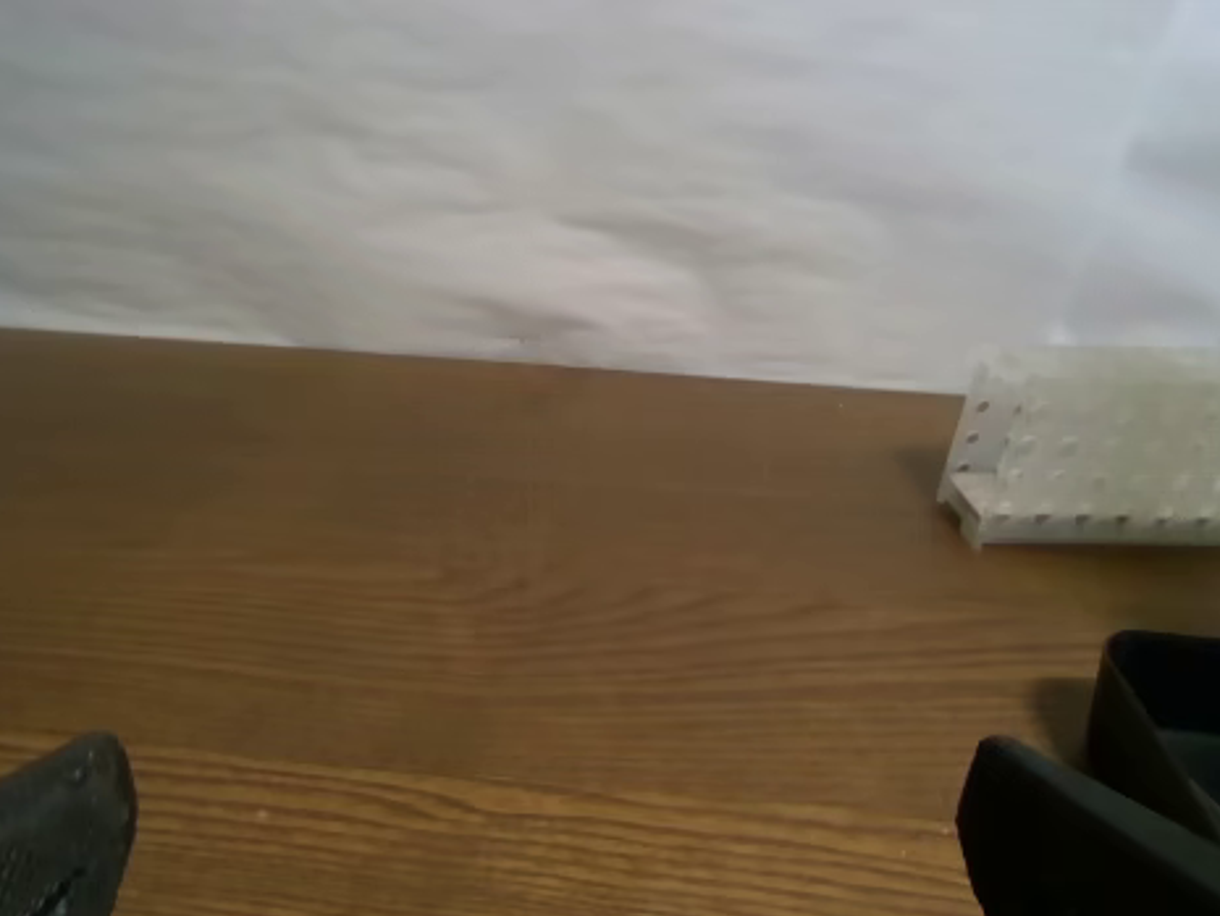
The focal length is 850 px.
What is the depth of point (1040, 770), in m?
0.09
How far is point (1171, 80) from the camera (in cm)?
51.0
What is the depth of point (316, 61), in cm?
55.9
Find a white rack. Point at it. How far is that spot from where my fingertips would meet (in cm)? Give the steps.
Where the fingertips would meet: pixel (542, 789), depth ~ 9.6 cm
White rack: pixel (1139, 452), depth ~ 42.3 cm
Forward = object depth - fingertip depth = 42.3 - 9.6 = 32.7 cm
Right of the fingertips ~ 30.1 cm
Down from the fingertips ~ -4.7 cm
Total distance = sqrt(forward**2 + right**2 + down**2) = sqrt(32.7**2 + 30.1**2 + (-4.7)**2) = 44.7 cm
